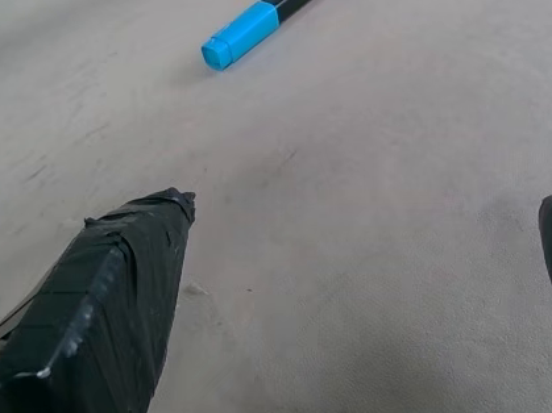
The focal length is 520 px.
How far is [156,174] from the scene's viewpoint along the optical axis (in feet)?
0.482

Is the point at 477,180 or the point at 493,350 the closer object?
the point at 493,350

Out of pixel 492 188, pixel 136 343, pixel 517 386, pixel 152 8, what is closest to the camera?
pixel 136 343

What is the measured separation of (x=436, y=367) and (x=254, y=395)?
3.6 cm

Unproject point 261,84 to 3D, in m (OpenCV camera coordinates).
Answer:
(-0.004, -0.039, 0.165)

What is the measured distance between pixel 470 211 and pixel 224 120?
0.076 metres

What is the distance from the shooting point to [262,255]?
0.408 ft

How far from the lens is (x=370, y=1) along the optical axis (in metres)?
0.191

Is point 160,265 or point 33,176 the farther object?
point 33,176

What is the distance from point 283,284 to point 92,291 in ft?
0.193

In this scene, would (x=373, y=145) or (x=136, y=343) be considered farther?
(x=373, y=145)

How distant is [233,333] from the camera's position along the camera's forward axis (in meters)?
0.114

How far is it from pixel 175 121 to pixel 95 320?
104 millimetres

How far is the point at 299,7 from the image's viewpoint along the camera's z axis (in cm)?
19.2

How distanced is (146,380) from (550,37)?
0.161 m

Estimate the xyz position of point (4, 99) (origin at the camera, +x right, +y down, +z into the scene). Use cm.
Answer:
(-9.2, -3.7, 18.1)

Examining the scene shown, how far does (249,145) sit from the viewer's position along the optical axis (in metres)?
0.148

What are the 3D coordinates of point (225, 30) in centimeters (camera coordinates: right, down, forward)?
(-1.7, -6.0, 17.5)

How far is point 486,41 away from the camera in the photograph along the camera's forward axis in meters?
0.167

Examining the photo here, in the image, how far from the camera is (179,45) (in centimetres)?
18.6

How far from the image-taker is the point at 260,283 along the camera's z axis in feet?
0.393

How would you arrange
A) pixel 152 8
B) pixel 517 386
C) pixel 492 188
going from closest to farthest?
pixel 517 386 < pixel 492 188 < pixel 152 8

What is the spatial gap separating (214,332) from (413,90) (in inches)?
3.65
